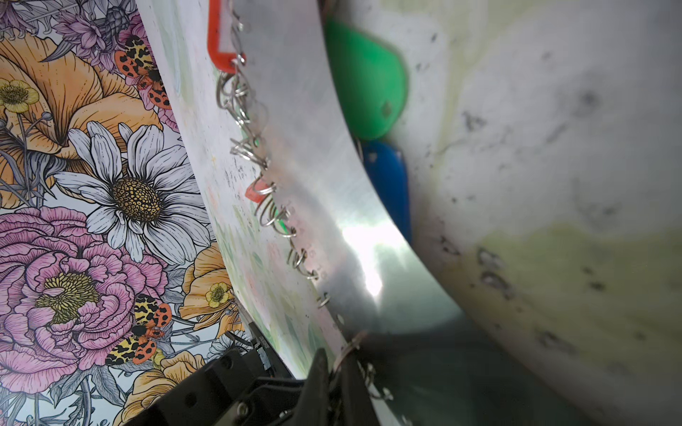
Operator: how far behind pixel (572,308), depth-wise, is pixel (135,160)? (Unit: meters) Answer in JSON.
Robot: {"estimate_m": 0.51}
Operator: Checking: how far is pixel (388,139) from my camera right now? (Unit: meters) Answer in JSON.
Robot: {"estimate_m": 0.07}
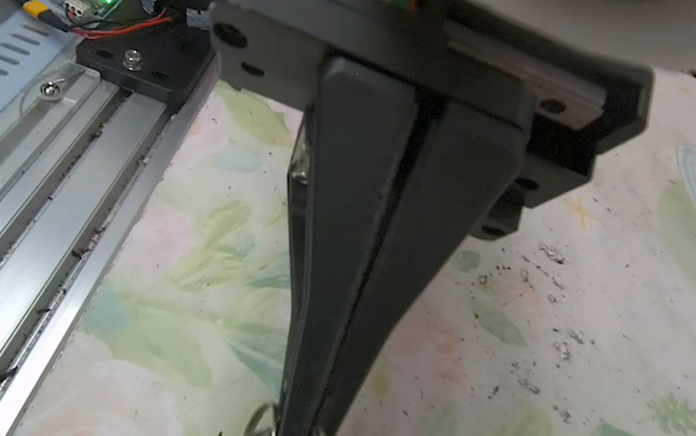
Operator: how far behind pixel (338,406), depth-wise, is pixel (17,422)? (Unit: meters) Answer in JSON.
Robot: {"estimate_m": 0.07}
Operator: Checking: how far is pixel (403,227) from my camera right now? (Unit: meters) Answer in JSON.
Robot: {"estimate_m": 0.11}
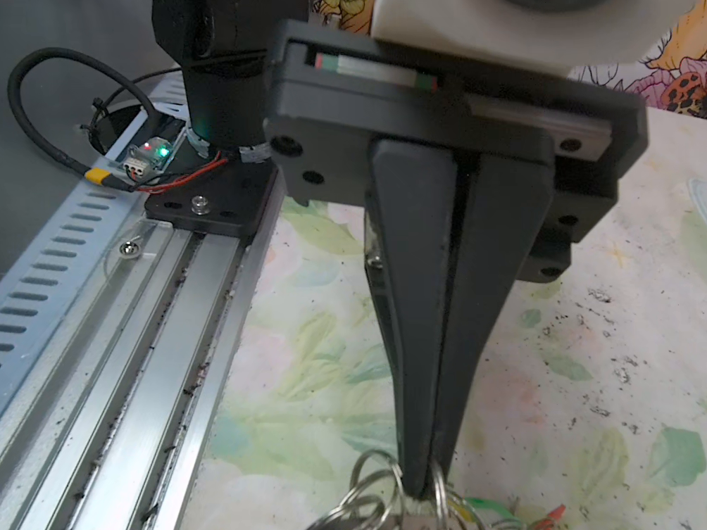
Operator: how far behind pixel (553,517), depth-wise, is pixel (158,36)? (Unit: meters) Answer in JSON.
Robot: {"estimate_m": 0.12}
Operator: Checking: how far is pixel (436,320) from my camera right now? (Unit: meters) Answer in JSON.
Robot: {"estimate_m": 0.11}
